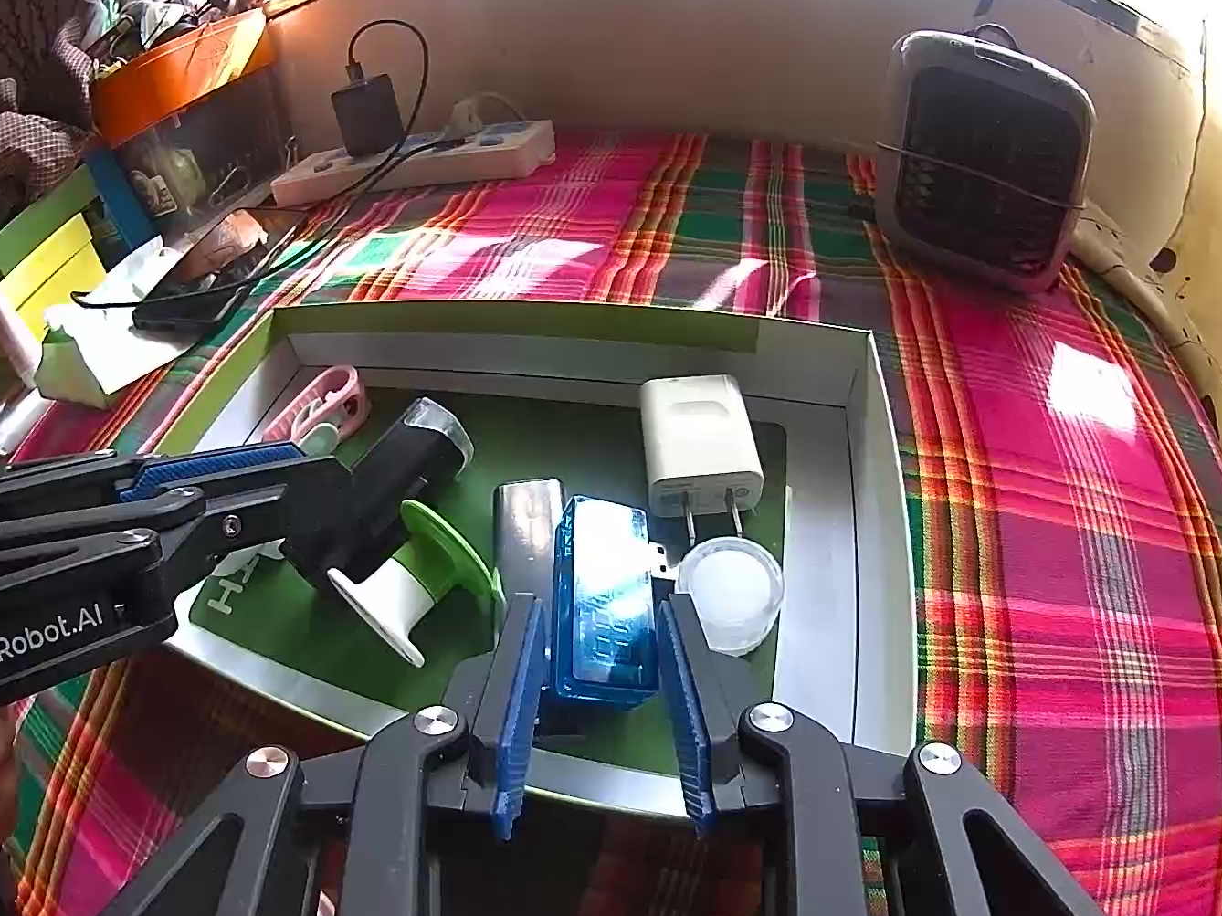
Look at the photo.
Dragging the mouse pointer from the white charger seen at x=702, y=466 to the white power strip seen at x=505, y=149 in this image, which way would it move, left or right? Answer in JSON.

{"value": "left"}

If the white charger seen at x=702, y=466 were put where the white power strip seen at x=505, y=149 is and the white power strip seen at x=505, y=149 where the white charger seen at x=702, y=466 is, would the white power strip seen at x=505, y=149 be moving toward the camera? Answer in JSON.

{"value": "yes"}

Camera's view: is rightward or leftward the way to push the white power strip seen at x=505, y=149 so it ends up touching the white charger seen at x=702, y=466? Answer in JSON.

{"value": "rightward"}

